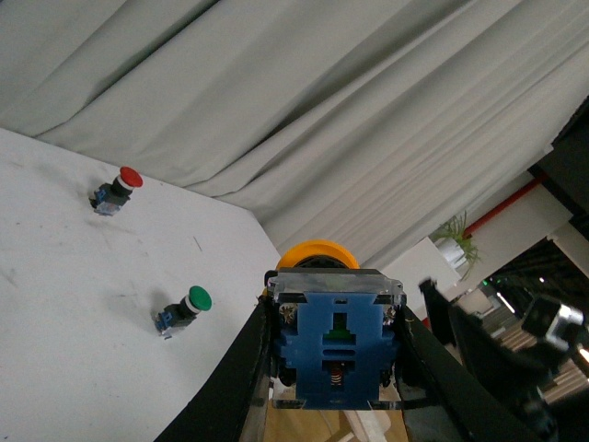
From where the camera is, is the spot at pixel (202, 66) the more distant one compared to the spot at pixel (390, 403)? Write 1 for yes and 0 for no.
1

From where the camera is, is the spot at pixel (155, 40) the more distant one compared to the spot at pixel (502, 99)? Write 1 for yes and 0 for no.
0

From where the camera is, is the spot at pixel (188, 19) the more distant one compared to the spot at pixel (352, 199)? Write 1 for yes and 0 for no.
0

Depth to the spot at pixel (182, 183), please. I need it in cm. No need to be exact.
81 centimetres

